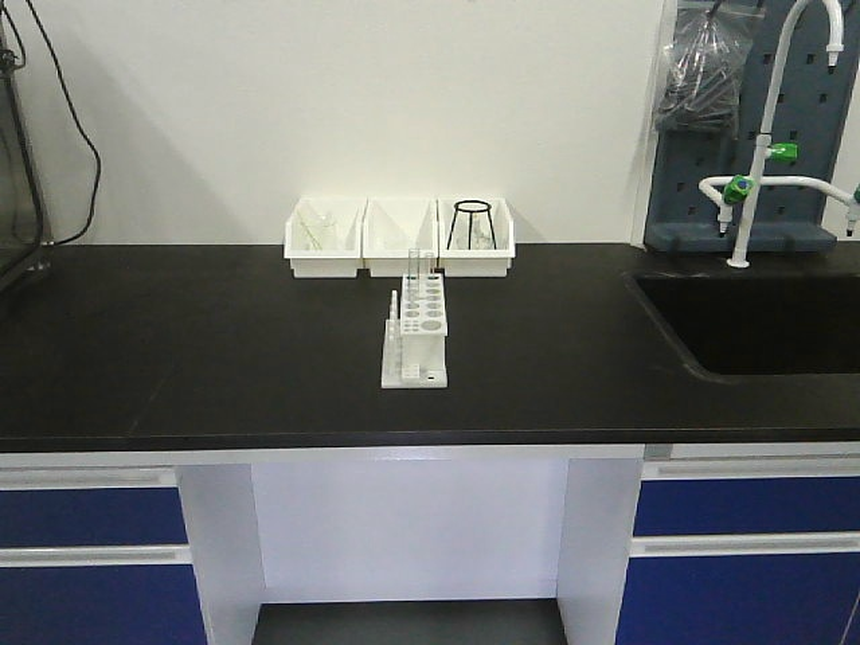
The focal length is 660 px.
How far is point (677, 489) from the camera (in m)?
0.98
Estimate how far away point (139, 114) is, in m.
1.45
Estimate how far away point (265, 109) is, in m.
1.45
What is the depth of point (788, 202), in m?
1.50
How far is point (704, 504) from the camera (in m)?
0.99
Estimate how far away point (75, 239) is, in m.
1.55
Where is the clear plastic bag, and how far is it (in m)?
(706, 51), 1.359 m
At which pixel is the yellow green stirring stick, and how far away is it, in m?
(309, 233), 1.435 m
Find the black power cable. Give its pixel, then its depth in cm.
(45, 35), 135.9 cm
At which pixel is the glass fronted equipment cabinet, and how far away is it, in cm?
(22, 230), 150.0 cm
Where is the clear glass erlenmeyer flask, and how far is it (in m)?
(470, 230), 1.460 m
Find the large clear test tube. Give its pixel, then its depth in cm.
(413, 262), 135.0 cm
